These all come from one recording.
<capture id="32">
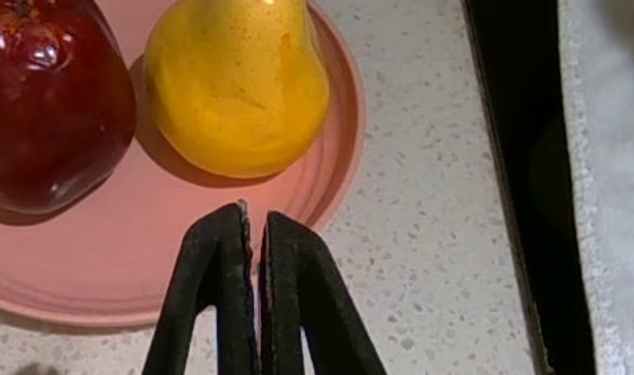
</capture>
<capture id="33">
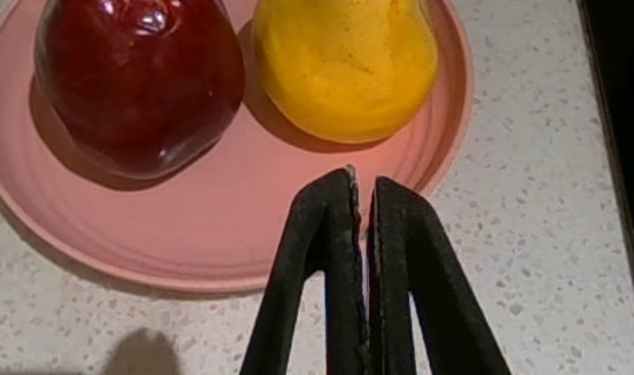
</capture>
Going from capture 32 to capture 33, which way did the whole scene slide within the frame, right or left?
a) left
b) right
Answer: b)
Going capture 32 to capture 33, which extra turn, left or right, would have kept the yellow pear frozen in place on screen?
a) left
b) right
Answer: b)
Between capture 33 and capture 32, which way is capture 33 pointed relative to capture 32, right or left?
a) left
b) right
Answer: a)
